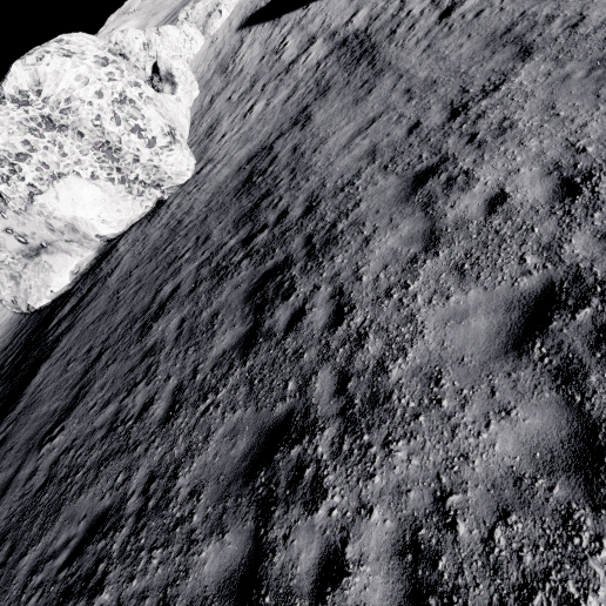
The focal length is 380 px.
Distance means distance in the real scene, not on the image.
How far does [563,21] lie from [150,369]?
12927mm

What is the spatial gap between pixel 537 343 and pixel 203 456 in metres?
5.43

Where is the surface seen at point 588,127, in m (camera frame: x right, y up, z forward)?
(4.77, 2.93, 5.92)

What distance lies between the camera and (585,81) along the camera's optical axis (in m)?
6.63

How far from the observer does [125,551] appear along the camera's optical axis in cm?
637

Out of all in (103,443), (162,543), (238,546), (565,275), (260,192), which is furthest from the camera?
(260,192)

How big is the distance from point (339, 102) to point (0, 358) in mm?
23193

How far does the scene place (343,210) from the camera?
28.7 ft

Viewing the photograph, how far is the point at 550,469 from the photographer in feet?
11.9

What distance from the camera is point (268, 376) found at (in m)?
6.85

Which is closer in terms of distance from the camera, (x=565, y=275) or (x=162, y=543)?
(x=565, y=275)

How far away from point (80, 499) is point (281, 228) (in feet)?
24.4

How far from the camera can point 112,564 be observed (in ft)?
20.9

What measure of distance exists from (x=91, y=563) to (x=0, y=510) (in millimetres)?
5078

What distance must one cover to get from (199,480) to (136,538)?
53.4 inches

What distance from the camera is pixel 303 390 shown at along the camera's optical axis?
20.1 feet

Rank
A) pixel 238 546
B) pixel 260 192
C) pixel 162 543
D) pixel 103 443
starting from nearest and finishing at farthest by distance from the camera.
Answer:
pixel 238 546 < pixel 162 543 < pixel 103 443 < pixel 260 192

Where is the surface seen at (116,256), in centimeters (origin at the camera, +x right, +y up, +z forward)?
(-905, 231, 1873)

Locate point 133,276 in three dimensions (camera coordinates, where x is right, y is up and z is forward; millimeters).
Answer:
(-6654, 1080, 15117)

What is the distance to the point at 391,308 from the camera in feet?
19.9

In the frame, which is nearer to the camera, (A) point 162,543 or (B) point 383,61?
(A) point 162,543

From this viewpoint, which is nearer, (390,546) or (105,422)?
(390,546)

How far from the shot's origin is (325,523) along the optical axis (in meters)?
4.65
